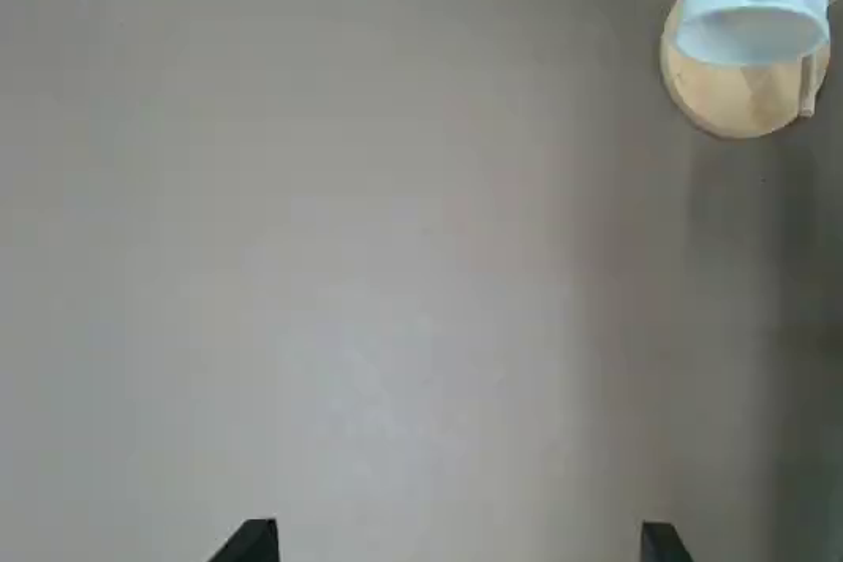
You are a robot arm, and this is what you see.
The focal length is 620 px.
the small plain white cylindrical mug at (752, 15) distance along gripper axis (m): 0.246
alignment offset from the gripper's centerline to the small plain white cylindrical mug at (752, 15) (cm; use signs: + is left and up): (-16.0, 21.4)
